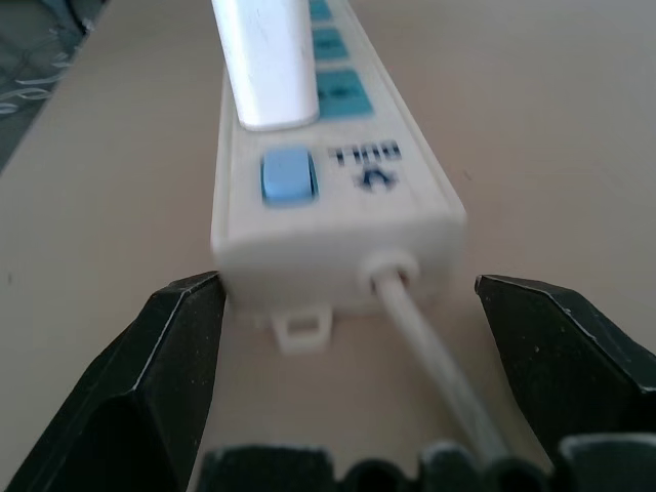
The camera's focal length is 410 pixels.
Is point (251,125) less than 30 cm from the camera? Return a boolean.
true

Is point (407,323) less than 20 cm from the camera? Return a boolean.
true

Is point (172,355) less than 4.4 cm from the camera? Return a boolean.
false

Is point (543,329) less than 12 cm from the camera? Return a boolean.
true

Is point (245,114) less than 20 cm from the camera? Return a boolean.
true

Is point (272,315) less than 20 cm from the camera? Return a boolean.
true

